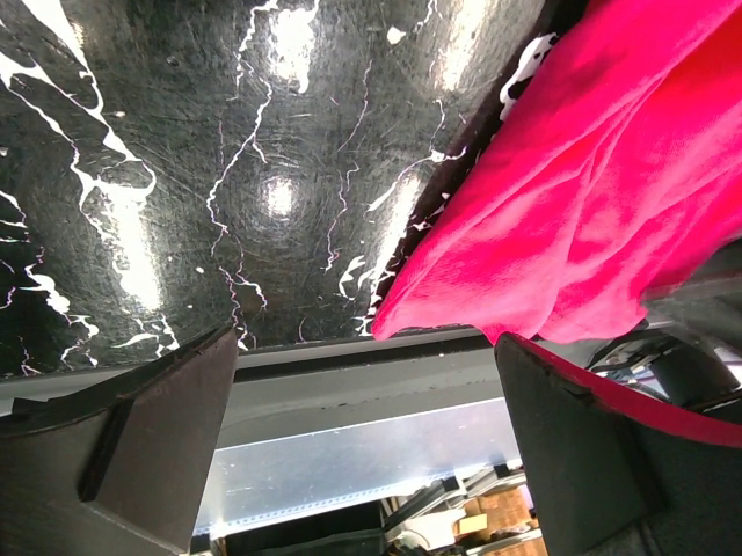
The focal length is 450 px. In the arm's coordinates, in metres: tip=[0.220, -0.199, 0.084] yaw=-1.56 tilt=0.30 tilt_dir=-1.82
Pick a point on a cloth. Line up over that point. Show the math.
Cloth: pixel (604, 191)
Spot straight below the gripper: (319, 190)
Offset right in the picture ~ 0.132 m
Offset up in the picture ~ -0.014 m
Picture right, in the arm's axes = (cos(yaw), sin(yaw)) = (cos(-1.56), sin(-1.56)) = (0.011, -1.000)
Picture up, in the arm's axes = (-sin(yaw), cos(yaw)) = (1.000, 0.011)
Move = offset right * picture right + offset up * picture up = 0.132 * (0.011, -1.000) + (-0.014) * (1.000, 0.011) = (-0.013, -0.132) m
Goal = tip + move = (0.220, -0.199) + (-0.013, -0.132) = (0.207, -0.331) m
Length of the move = sqrt((-0.013)**2 + (-0.132)**2) = 0.133 m
Lined up before the move (within 0.02 m)? 0.133 >= 0.02, so no
